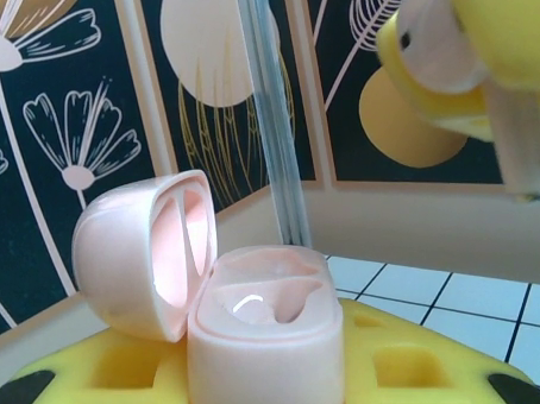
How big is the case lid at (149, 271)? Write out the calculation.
True span ≈ 2.2 cm
Endpoints: (134, 183), (162, 339)
Span in pixels = √((162 - 134)² + (339 - 183)²) = 158 px
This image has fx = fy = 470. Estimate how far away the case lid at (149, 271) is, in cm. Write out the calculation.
Distance = focal length × true span / span in pixels = 470 × 2.2 / 158 = 6.5 cm
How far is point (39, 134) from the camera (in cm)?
54.3
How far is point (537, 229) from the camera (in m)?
0.658
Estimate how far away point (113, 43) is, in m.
0.623
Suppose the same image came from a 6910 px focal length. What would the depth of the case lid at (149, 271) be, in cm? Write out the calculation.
Distance = focal length × true span / span in pixels = 6910 × 2.2 / 158 = 96.2 cm
